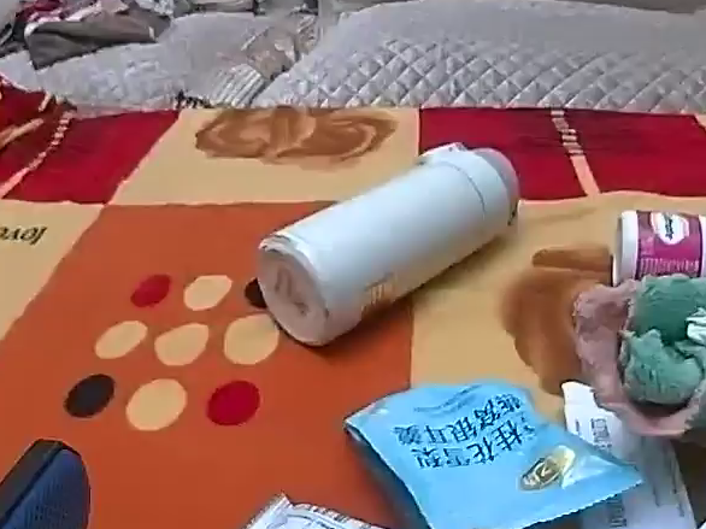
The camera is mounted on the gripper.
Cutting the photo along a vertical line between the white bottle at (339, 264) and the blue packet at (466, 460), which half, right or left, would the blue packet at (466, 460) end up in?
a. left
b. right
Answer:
b
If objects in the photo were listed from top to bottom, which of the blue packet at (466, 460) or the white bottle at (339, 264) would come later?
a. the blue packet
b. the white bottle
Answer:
a
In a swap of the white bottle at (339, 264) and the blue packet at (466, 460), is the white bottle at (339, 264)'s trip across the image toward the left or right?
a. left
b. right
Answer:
b
